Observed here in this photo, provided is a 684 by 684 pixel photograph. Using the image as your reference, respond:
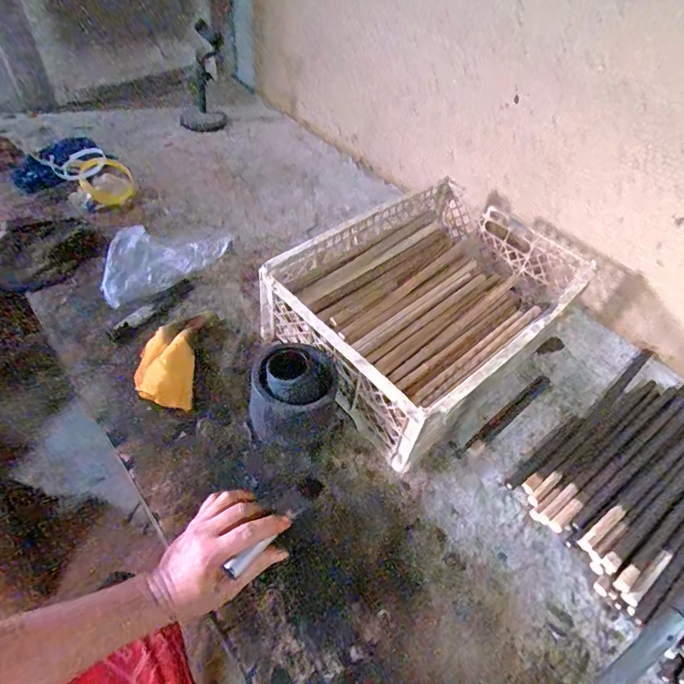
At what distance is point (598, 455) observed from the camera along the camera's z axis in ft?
2.020

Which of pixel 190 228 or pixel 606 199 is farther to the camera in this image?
pixel 190 228

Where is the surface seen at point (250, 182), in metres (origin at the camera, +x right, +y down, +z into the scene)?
(-0.200, -0.349, 1.022)

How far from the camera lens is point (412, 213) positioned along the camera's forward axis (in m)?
0.808

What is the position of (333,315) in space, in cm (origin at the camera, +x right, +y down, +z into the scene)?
(-1.3, -3.8, 66.0)

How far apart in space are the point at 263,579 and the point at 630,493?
44.4 cm

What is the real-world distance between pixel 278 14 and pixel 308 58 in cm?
15.1

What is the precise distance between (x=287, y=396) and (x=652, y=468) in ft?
1.542

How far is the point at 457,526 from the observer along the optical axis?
1.826ft

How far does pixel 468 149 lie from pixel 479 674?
0.819 metres

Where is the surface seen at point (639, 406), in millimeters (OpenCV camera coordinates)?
(433, 93, 679)

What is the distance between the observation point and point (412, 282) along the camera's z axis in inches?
28.16

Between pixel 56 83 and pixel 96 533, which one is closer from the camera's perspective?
pixel 96 533

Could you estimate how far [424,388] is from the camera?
0.614 metres

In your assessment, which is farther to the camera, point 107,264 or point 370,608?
point 107,264

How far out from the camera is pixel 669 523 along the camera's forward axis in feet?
1.748

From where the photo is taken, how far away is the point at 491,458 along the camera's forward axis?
2.032 ft

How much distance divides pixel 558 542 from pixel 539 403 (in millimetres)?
197

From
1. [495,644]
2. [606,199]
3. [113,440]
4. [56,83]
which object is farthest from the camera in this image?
[56,83]

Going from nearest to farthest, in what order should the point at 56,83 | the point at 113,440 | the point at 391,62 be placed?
the point at 113,440 → the point at 56,83 → the point at 391,62

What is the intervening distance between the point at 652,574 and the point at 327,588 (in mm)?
344

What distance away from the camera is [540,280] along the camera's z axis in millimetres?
773

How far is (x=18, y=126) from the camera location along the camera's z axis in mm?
1021
